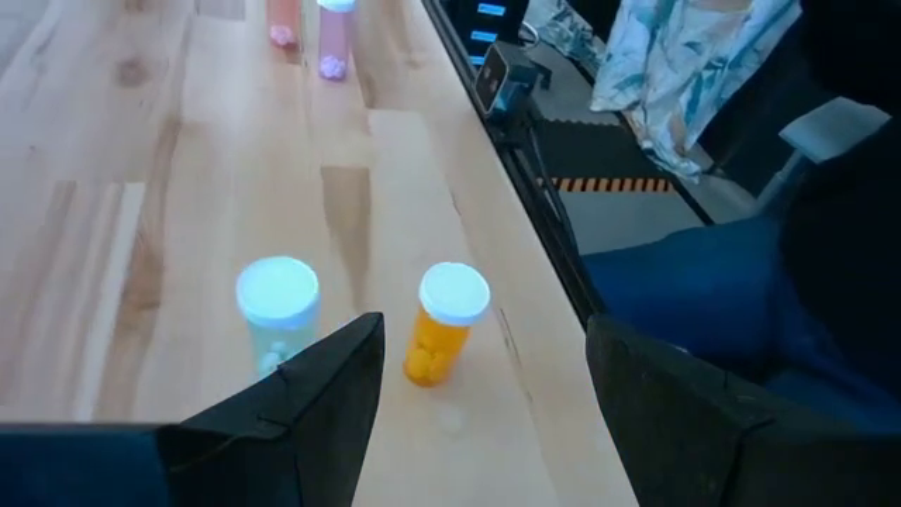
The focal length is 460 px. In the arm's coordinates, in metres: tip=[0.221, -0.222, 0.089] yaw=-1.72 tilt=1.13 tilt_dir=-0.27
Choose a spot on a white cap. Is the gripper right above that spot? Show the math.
White cap: pixel (455, 293)
Spot straight below the gripper: (404, 495)
Error right in the picture ≈ 0.002 m
Error up in the picture ≈ 0.050 m
Picture right, in the arm's axes = (cos(yaw), sin(yaw)) = (cos(-1.72), sin(-1.72)) = (-0.149, -0.989)
Picture up, in the arm's axes = (-sin(yaw), cos(yaw)) = (0.989, -0.149)
Move = error right · picture right + error up · picture up = 0.002 · (-0.149, -0.989) + 0.050 · (0.989, -0.149) = (0.049, -0.009) m
Target = tip + move = (0.221, -0.222) + (0.049, -0.009) = (0.270, -0.231) m
Length of the move = √(0.049² + (-0.009)²) = 0.050 m
Lined up (within 0.02 m)? 0.050 ≥ 0.02, so no
